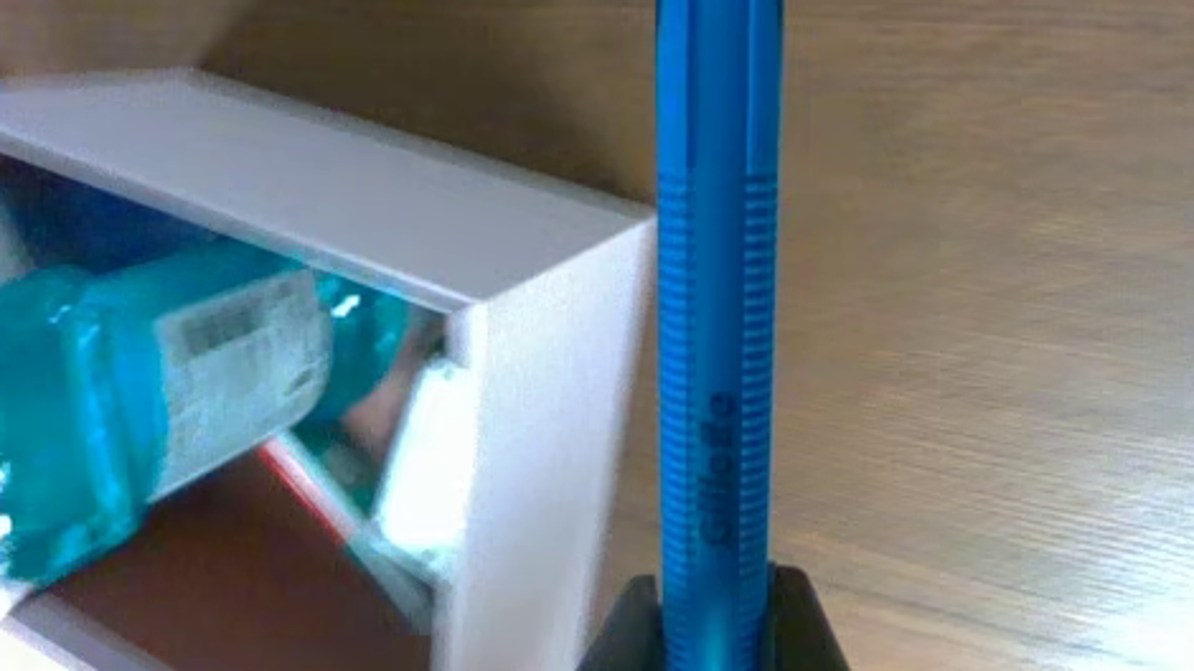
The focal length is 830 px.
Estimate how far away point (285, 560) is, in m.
0.349
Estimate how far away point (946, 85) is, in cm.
20.8
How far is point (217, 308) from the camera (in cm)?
22.1
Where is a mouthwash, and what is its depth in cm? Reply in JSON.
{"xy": [105, 382], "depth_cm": 19.2}
